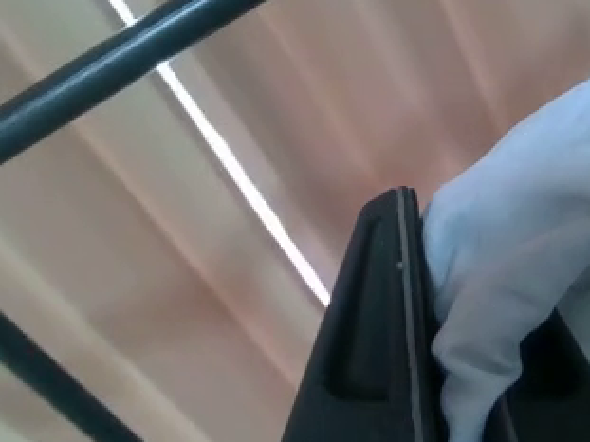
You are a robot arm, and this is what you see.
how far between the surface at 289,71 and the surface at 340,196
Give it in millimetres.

140

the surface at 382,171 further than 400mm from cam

Yes.

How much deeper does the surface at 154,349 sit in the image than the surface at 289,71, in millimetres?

116

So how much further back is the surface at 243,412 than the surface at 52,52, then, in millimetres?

193

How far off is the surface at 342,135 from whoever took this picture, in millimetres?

623

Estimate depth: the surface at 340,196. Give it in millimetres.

648

